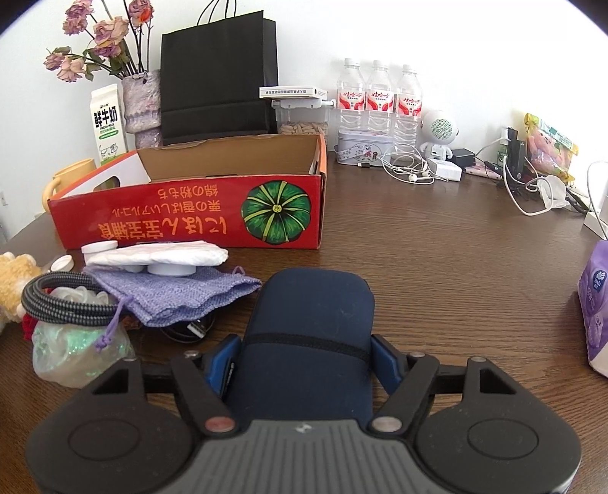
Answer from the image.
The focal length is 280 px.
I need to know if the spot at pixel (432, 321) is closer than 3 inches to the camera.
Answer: no
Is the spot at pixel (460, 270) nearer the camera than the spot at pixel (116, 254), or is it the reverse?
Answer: the spot at pixel (116, 254)
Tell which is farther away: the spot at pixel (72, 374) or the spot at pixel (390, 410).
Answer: the spot at pixel (72, 374)
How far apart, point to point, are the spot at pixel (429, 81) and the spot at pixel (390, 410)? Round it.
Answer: 27 inches
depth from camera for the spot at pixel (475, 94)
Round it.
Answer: 20 inches
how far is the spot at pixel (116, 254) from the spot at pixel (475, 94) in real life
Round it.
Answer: 29 inches
